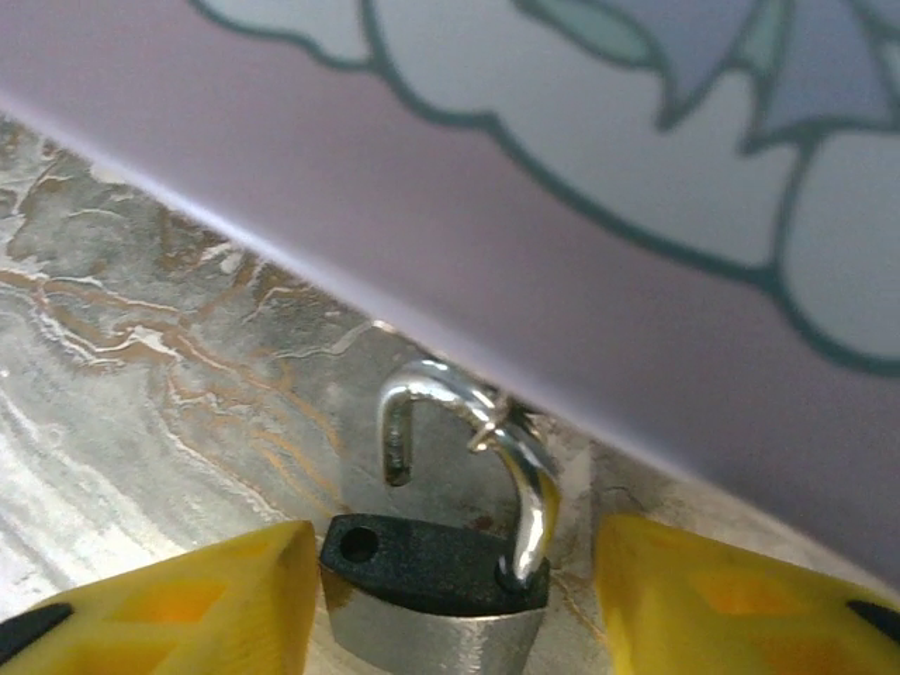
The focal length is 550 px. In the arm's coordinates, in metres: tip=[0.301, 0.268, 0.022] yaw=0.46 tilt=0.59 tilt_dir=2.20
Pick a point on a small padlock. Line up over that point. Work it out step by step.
Small padlock: pixel (429, 599)
Spot straight below the gripper: (458, 546)
Gap right in the picture ≈ -0.002 m
Gap up in the picture ≈ -0.004 m
Picture right, in the arm's axes = (cos(yaw), sin(yaw)) = (cos(0.46), sin(0.46)) = (0.896, 0.444)
Picture up, in the arm's axes = (-sin(yaw), cos(yaw)) = (-0.444, 0.896)
Move = gap right × picture right + gap up × picture up = -0.002 × (0.896, 0.444) + (-0.004) × (-0.444, 0.896) = (0.000, -0.004) m
Target = tip + move = (0.301, 0.268) + (0.000, -0.004) = (0.301, 0.264) m
Length of the move = √(0.000² + (-0.004)²) = 0.004 m
Lined up to begin with (within 0.02 m)? 0.004 < 0.02, so yes
